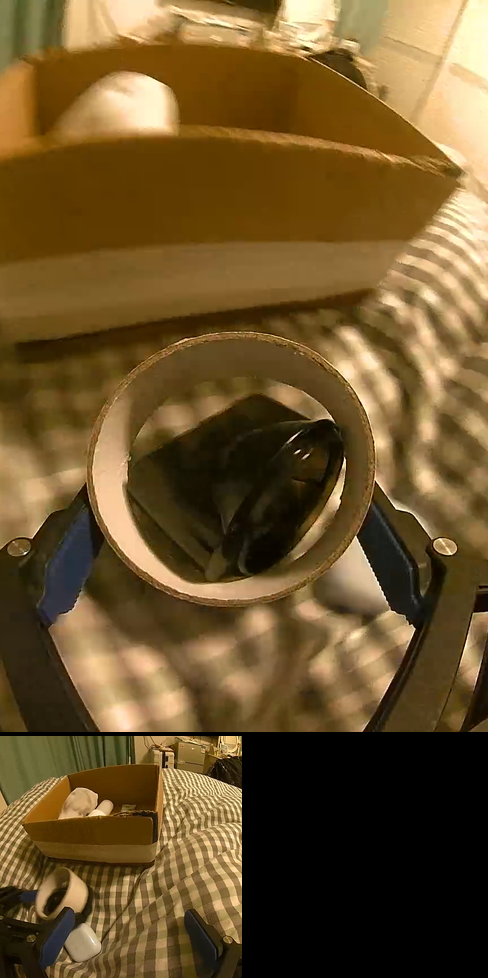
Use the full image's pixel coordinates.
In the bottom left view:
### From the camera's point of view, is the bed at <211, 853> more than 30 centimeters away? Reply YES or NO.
NO

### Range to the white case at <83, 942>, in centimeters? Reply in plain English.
The distance from the camera to the white case at <83, 942> is 15.1 centimeters.

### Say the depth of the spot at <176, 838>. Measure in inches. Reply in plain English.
The distance between the lens and the spot at <176, 838> is 9.7 inches.

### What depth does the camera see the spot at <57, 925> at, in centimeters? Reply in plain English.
The spot at <57, 925> lies at roughly 8.0 centimeters from the camera.

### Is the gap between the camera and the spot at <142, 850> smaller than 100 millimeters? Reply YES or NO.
NO

